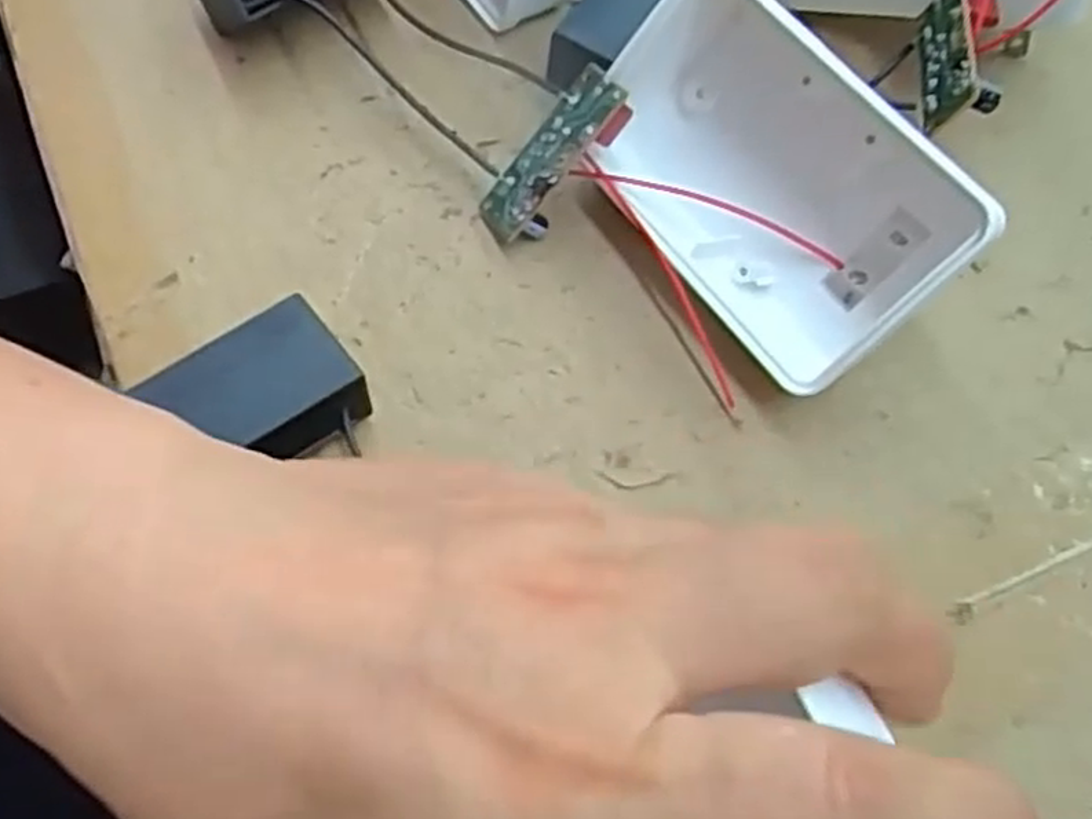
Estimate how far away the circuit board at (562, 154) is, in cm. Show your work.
Opposite edges: (607, 79), (489, 230)
Real size ≈ 4.8 cm
Size in pixels = sqrt((607 - 489)^2 + (230 - 79)^2) = 192 px
Focal length ≈ 970 px
Depth = focal length * real size / size in pixels = 970 * 4.8 / 192 = 24.2 cm
